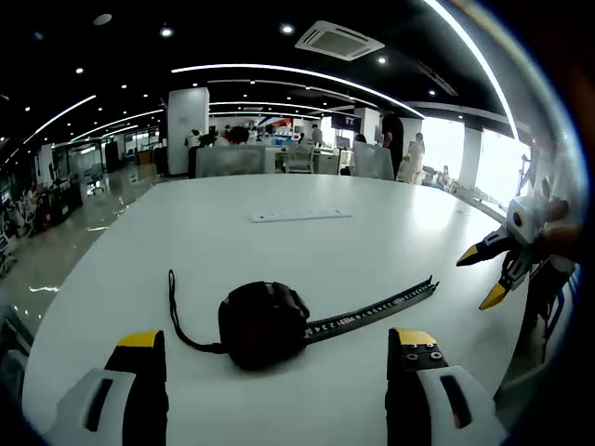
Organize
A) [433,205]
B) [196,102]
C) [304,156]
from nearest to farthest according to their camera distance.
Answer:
[433,205], [304,156], [196,102]

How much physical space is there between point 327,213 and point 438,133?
20.203 feet

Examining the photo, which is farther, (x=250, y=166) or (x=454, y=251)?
(x=250, y=166)

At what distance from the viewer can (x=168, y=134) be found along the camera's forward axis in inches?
173.68

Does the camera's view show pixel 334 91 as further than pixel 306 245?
Yes

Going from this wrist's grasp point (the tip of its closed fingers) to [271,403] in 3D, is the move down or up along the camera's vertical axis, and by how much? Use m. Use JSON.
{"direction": "down", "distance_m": 0.098}

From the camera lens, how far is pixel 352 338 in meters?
0.205

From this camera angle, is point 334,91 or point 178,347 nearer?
point 178,347

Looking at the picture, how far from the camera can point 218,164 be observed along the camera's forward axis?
1.113 m

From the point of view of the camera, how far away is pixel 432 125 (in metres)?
4.033

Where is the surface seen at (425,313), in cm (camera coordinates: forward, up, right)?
(22.9, -12.0, 21.0)

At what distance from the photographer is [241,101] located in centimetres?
536.7

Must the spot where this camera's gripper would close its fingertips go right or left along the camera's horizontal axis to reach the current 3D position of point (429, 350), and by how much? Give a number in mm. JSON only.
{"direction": "right", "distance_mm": 67}

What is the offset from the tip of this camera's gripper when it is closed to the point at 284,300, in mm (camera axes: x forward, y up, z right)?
(44, 4, -5)

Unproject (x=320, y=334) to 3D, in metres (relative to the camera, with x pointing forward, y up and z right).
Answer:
(0.204, -0.115, 0.038)

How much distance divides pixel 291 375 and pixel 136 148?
688.3 centimetres

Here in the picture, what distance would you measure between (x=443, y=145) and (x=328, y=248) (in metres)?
6.031

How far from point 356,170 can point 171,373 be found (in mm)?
1462

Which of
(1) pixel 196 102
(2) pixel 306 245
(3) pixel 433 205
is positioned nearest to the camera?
(2) pixel 306 245

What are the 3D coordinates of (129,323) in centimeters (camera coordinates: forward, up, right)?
(18.1, -11.8, -21.0)

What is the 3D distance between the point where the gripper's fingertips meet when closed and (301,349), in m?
0.101

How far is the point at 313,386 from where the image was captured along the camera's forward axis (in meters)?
0.151

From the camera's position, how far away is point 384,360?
0.173 m

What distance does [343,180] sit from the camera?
3.288 feet

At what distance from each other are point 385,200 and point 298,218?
0.456 meters

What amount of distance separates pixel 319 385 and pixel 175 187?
878 mm

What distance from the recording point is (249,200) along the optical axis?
0.618 m
